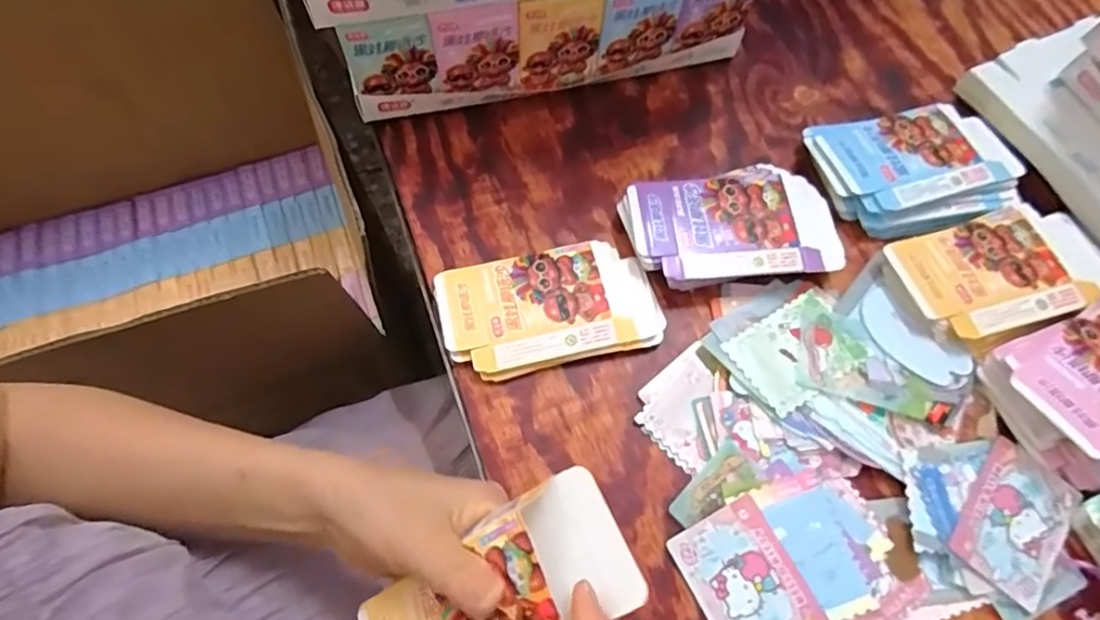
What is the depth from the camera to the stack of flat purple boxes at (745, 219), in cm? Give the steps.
Edge pixels: (629, 238), (831, 213)
Actual span across the line of sight ≈ 15.6 cm
Span in pixels = √((831 - 629)² + (238 - 213)²) = 204 px
Focal length ≈ 600 px
Distance from the camera = focal length × actual span / span in pixels = 600 × 15.6 / 204 = 45.9 cm
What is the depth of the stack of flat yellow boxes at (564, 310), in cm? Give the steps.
Edge pixels: (442, 332), (652, 288)
Actual span across the line of sight ≈ 15.8 cm
Span in pixels = √((652 - 442)² + (332 - 288)²) = 215 px
Distance from the camera = focal length × actual span / span in pixels = 600 × 15.8 / 215 = 44.1 cm
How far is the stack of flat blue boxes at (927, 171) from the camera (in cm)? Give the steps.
Edge pixels: (827, 193), (1018, 158)
Actual span across the line of sight ≈ 15.6 cm
Span in pixels = √((1018 - 827)² + (193 - 158)²) = 194 px
Distance from the camera = focal length × actual span / span in pixels = 600 × 15.6 / 194 = 48.2 cm
